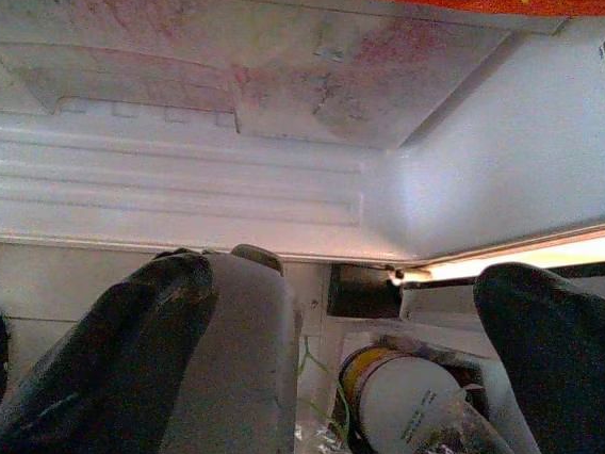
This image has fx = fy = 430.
How much depth separates pixel 264,421 from pixel 525,54?
A. 14.8 centimeters
B. 31.5 centimeters
A. 14.8 centimeters

Need depth of pixel 149,29 from the camera.
A. 27.1 centimeters
B. 8.7 centimeters
C. 4.9 centimeters
D. 15.3 centimeters
A. 27.1 centimeters

How far is pixel 101,51 located from pixel 311,253?
A. 14.2 centimeters
B. 24.8 centimeters
B. 24.8 centimeters

I want the depth gap: how far behind pixel 101,51 is pixel 311,253?
A. 13.1 centimeters
B. 25.0 centimeters
A. 13.1 centimeters

How far away does pixel 439,98 sit from the point where this was shot?
A. 23.0 centimeters
B. 32.7 centimeters
B. 32.7 centimeters

